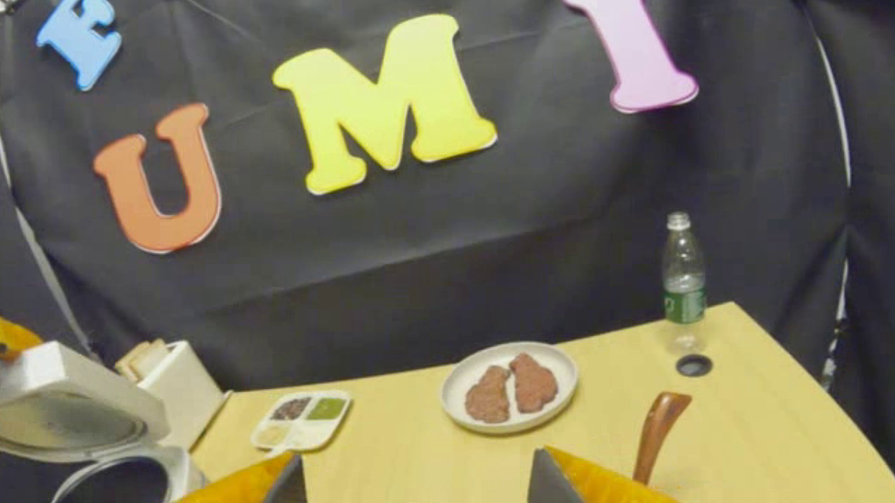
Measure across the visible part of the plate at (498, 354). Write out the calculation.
Real size ≈ 19.8 cm
Edge pixels: (441, 402), (576, 375)
Size in pixels = √((576 − 441)² + (402 − 375)²) = 138 px
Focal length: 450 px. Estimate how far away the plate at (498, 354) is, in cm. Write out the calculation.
Distance = focal length × real size ÷ size in pixels = 450 × 19.8 ÷ 138 = 64.6 cm
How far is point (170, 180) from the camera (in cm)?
81.7
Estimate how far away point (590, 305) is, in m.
0.780
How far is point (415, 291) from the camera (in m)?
0.823
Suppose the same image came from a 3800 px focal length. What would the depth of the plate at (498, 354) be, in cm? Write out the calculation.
Distance = focal length × real size ÷ size in pixels = 3800 × 19.8 ÷ 138 = 545.2 cm
